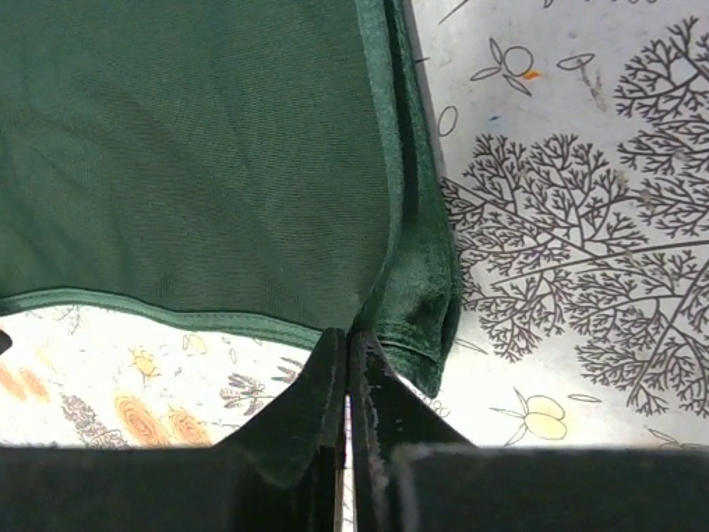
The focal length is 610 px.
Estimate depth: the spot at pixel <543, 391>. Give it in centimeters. Approximately 15.2cm
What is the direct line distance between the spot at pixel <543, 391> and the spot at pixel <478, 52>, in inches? Approximately 3.3in
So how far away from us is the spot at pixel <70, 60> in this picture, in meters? Approximately 0.186m
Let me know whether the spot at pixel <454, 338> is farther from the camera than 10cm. Yep
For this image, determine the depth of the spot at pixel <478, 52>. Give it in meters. Approximately 0.119m
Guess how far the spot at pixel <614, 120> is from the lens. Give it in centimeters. Approximately 11.1cm
